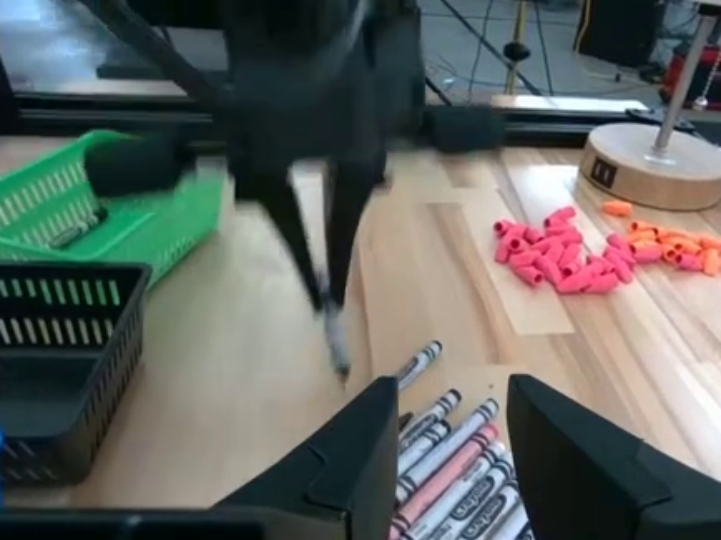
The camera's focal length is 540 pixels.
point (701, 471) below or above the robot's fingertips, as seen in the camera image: Below
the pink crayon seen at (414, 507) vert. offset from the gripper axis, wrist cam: Down 4.4 inches
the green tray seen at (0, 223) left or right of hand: Left
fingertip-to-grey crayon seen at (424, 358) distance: 8.1 inches
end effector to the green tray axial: 9.3 inches
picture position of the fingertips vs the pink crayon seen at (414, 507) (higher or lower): Higher
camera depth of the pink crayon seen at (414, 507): 9.2 inches
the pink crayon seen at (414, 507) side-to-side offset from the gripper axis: Left 0.3 inches
